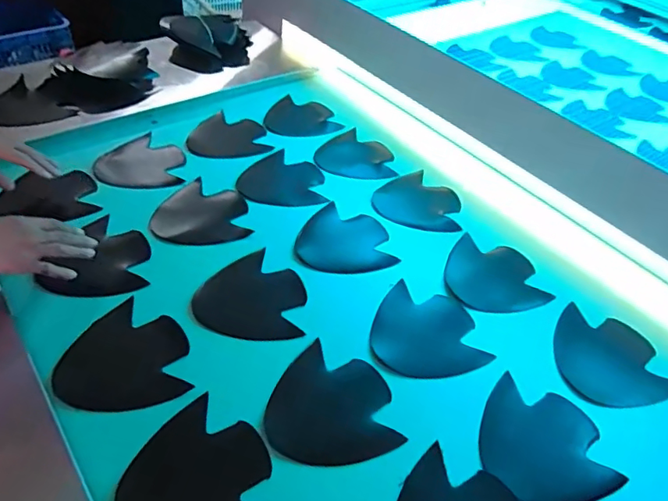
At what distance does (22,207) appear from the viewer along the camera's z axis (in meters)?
0.98

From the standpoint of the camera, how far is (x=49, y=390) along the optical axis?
0.70 m

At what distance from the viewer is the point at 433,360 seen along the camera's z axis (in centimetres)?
81.1

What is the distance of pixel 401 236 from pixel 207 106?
0.65m

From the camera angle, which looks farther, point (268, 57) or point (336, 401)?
point (268, 57)

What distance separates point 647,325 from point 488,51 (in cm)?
117.5

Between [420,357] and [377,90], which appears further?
[377,90]

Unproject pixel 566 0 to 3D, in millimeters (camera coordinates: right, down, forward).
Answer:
(1001, -1075, 2204)

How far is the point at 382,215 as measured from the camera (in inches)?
41.51

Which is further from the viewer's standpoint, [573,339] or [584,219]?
[584,219]

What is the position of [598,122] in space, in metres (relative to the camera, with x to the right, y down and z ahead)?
(0.733, -0.354, 1.424)

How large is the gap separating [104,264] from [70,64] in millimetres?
651

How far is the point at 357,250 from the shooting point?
3.200 ft

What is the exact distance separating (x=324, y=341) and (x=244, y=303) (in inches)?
6.03

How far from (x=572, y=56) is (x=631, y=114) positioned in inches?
15.74

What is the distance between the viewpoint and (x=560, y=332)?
0.89m

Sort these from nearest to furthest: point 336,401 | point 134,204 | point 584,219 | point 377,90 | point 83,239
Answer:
point 336,401, point 83,239, point 134,204, point 584,219, point 377,90

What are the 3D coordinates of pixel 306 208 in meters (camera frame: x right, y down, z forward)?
(-0.057, -0.085, 1.048)

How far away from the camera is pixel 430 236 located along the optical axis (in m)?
1.02

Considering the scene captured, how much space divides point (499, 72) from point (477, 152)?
433 mm

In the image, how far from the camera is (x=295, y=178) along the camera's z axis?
3.662 ft

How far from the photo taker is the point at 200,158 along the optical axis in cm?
113.9

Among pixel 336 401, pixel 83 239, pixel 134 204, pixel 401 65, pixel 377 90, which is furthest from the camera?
pixel 401 65
